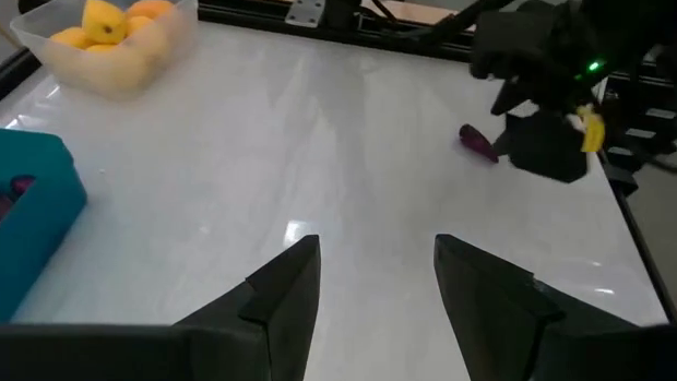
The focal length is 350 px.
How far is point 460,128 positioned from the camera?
0.433m

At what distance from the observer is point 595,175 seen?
1.338 ft

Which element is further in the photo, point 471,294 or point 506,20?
point 506,20

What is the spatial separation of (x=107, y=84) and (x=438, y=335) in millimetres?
458

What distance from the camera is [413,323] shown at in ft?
0.953

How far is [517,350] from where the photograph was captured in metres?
0.064

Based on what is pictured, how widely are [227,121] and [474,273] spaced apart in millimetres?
398

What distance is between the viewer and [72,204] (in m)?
0.323

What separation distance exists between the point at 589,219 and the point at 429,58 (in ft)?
1.052

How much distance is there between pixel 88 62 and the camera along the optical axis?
405 millimetres

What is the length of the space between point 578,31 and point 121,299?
1.314 ft

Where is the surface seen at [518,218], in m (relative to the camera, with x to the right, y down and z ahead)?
(0.186, 0.030, 0.362)

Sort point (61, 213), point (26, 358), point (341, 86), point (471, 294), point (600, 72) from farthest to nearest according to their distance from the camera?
1. point (341, 86)
2. point (61, 213)
3. point (600, 72)
4. point (471, 294)
5. point (26, 358)

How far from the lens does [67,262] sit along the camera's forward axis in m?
0.303

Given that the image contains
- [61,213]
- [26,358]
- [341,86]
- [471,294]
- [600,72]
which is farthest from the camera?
[341,86]

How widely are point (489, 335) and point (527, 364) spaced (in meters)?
0.013

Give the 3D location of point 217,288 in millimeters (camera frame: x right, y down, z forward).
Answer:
(-102, 83, 298)

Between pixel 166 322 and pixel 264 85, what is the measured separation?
31.6 cm

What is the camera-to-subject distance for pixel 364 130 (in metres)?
0.433

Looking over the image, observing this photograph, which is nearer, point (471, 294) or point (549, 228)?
point (471, 294)

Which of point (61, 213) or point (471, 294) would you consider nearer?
point (471, 294)

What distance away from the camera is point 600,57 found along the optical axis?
24.6 centimetres

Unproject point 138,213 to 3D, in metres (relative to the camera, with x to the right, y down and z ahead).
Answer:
(-0.191, 0.022, 0.339)
